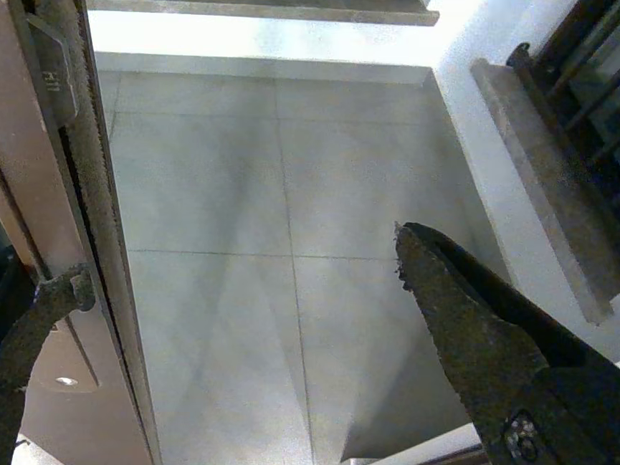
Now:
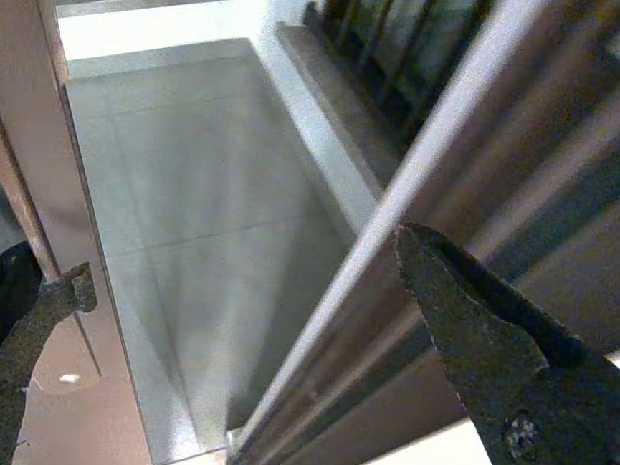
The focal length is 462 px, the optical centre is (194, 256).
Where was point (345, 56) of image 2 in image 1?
[555, 108]
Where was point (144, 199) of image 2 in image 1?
[297, 208]
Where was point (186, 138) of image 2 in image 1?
[349, 156]
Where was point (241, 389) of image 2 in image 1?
[364, 417]
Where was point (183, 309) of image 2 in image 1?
[319, 325]
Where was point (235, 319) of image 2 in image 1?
[369, 349]
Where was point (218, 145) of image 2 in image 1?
[381, 170]
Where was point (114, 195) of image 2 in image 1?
[268, 198]
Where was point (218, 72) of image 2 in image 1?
[392, 96]
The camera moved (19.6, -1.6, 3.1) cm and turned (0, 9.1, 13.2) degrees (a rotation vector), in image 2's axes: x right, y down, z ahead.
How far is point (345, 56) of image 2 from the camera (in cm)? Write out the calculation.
Same point in image 1: (555, 108)
Lens distortion: small
Corrected for the turn = (555, 108) rotated by (0, -9.1, -13.2) degrees = (412, 59)
Shift in x = 412 - 345 = 67 px
Pixels from centre = 412 - 194 = 218 px
Depth = (focal length * move right - pixels from centre * move ahead) / shift = (462 * 19.6 - 218 * 3.1) / 67 = (9055.2 - 675.8) / 67 = 8379.4 / 67 = 125.1 cm
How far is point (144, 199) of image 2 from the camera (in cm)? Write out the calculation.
Same point in image 1: (297, 208)
Lens distortion: small
Corrected for the turn = (297, 208) rotated by (0, -9.1, -13.2) degrees = (209, 195)
Shift in x = 209 - 144 = 65 px
Pixels from centre = 209 - 194 = 15 px
Depth = (focal length * move right - pixels from centre * move ahead) / shift = (462 * 19.6 - 15 * 3.1) / 65 = (9055.2 - 46.5) / 65 = 9008.7 / 65 = 138.6 cm
